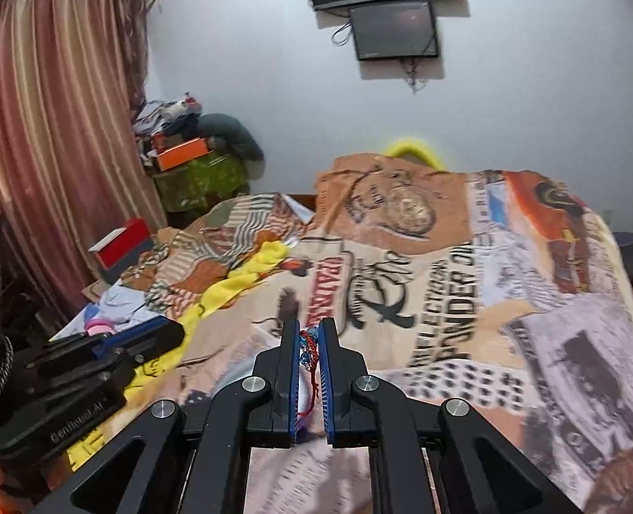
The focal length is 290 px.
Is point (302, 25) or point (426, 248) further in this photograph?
point (302, 25)

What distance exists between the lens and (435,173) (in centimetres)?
76.9

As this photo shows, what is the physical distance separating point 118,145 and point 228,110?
0.74 meters

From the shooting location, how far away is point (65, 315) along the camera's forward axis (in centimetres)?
121.1

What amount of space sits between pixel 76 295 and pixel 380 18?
2140mm

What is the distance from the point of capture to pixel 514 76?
0.90 metres

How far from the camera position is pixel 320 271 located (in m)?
0.44

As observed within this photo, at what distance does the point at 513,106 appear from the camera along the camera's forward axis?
0.99 metres

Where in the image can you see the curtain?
(31, 134)

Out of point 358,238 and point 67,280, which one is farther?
point 67,280

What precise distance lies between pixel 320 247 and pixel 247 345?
0.995 feet

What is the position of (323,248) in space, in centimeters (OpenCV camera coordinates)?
(1.4, -1.8, 59.7)

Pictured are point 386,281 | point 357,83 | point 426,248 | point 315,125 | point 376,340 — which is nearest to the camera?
point 376,340

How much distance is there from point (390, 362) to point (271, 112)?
5.249 ft

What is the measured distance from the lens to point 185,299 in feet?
2.29

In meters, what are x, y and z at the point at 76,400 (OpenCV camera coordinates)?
(-0.098, 0.060, 0.078)

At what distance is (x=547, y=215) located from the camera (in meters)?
0.53

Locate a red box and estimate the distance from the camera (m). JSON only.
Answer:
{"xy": [125, 242], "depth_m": 1.030}

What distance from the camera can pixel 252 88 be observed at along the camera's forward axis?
148.5 centimetres
